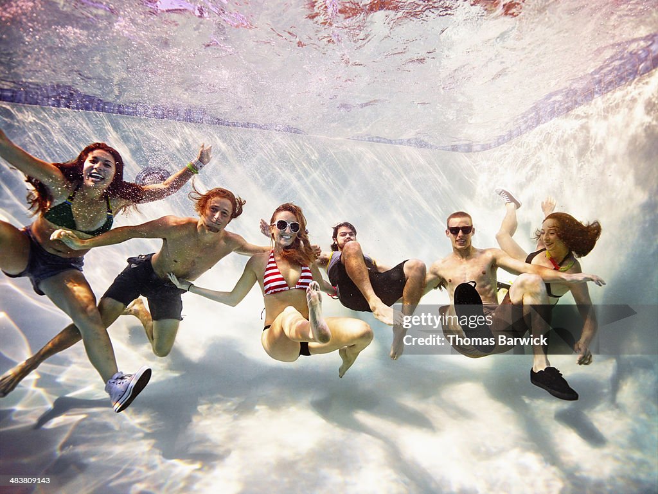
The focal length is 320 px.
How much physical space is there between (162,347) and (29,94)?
20.5ft

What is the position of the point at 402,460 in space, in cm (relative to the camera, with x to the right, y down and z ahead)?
(99, 287, 435)

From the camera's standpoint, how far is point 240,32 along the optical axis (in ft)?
18.2

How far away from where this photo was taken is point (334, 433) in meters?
4.66

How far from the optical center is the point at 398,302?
16.3ft

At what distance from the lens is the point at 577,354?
16.5 ft

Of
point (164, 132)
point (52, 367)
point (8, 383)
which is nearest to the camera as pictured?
point (8, 383)

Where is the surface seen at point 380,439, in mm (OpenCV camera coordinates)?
(737, 2747, 4605)

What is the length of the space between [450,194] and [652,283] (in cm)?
549

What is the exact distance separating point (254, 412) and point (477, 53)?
7662 mm

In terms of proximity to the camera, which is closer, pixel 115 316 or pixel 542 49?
pixel 115 316

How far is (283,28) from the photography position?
5527mm

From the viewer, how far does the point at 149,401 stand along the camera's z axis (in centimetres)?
523

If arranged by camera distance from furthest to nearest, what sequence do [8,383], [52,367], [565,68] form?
[565,68], [52,367], [8,383]

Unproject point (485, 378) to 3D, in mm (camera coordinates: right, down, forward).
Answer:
(2924, 2449, 6039)

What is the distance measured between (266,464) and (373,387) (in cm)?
229

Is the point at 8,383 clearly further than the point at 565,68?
No

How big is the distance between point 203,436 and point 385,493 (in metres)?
2.59

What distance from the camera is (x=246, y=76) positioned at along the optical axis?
21.8ft

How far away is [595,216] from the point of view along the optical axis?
6.56 m

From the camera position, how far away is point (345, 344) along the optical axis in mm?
3617

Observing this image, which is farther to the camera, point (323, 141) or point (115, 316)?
point (323, 141)

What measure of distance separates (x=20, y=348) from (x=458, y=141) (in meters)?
11.3
